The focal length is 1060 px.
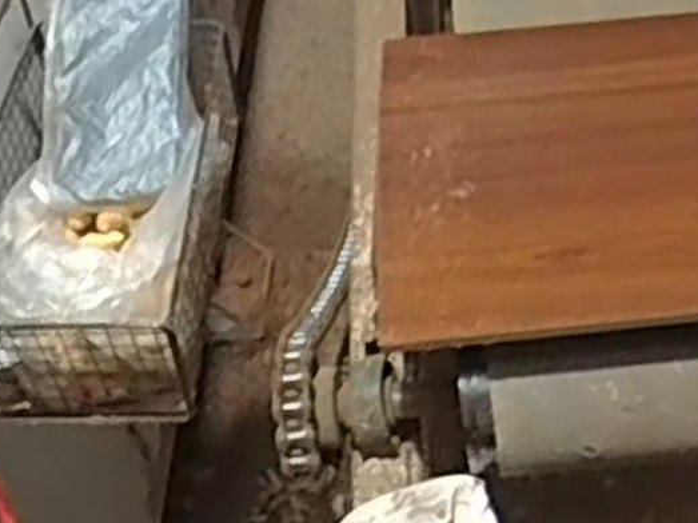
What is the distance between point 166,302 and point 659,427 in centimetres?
32.0

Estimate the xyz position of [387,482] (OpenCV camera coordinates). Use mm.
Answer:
(27, 148, 728)

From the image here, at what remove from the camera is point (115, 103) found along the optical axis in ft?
2.303

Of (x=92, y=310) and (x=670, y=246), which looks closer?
(x=92, y=310)

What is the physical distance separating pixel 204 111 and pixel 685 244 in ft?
1.116

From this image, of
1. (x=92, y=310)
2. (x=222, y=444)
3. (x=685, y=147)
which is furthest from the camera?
(x=222, y=444)

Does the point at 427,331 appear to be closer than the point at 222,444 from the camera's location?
Yes

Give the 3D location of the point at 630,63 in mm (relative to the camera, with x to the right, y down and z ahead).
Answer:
(213, -150, 783)

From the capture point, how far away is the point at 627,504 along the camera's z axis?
1.368m

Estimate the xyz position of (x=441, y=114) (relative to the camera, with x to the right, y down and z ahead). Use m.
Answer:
(0.069, -0.110, 0.784)

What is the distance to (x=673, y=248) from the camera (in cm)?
65.9

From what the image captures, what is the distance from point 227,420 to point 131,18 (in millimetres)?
915

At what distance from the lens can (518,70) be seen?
0.809 metres

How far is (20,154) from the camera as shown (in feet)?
2.796

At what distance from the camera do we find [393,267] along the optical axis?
693 mm

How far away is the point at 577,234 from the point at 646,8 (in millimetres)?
340

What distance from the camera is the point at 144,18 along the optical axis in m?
0.715

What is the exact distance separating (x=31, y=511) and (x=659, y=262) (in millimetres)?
701

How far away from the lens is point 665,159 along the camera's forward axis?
28.15 inches

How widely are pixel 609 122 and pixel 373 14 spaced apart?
16.16 inches

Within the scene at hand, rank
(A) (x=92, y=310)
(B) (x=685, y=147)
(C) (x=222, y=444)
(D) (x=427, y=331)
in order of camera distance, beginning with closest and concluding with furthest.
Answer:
(A) (x=92, y=310) → (D) (x=427, y=331) → (B) (x=685, y=147) → (C) (x=222, y=444)

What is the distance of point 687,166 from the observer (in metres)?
0.708

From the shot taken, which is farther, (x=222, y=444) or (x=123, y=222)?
(x=222, y=444)
